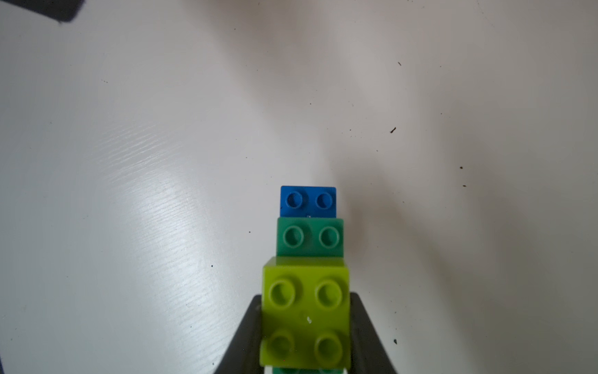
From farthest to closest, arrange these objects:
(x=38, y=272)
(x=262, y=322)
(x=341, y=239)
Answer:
1. (x=38, y=272)
2. (x=341, y=239)
3. (x=262, y=322)

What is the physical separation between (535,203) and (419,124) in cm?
14.1

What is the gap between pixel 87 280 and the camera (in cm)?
21.1

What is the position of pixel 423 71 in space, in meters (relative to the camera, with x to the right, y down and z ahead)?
(0.134, -0.117, 0.248)

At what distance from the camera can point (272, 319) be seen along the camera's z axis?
0.274 feet

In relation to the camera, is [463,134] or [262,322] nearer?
[262,322]

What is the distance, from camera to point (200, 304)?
0.703ft

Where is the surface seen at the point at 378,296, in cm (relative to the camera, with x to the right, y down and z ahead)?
(7.6, 9.7, 22.3)

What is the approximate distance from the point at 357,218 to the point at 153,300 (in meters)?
0.202

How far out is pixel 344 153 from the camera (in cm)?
23.4

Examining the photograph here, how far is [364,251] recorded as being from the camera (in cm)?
22.6

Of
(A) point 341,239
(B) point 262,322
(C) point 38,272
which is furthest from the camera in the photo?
(C) point 38,272

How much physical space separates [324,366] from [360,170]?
0.178 m

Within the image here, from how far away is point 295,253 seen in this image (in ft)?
0.343

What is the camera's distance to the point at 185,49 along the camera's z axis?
23.6 cm

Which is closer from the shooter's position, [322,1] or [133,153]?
[133,153]

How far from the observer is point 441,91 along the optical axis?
0.809ft

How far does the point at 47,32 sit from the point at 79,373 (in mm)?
305

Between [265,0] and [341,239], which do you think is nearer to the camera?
[341,239]

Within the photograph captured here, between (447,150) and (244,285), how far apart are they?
0.785ft

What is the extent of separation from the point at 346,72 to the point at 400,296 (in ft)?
0.710

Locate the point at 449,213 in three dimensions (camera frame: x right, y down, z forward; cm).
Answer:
(15.2, 2.4, 23.4)

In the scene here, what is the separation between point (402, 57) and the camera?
0.248 m
